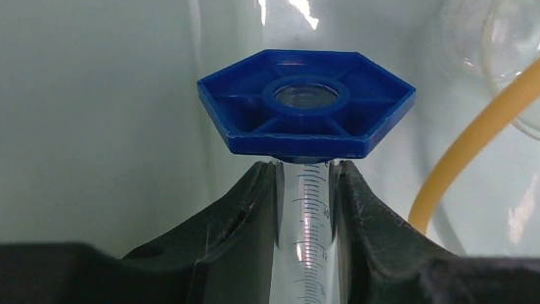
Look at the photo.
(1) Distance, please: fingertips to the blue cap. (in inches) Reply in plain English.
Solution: It measures 1.8 inches.
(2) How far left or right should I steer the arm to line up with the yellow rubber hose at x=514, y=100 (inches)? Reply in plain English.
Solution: Approximately 3.1 inches right.
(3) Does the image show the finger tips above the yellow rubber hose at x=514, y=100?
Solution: No.
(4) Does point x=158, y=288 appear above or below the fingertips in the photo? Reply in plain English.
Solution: Point x=158, y=288 appears below the fingertips in the photo.
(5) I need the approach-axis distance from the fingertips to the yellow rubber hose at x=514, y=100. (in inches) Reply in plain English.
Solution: Looks like 1.1 inches.
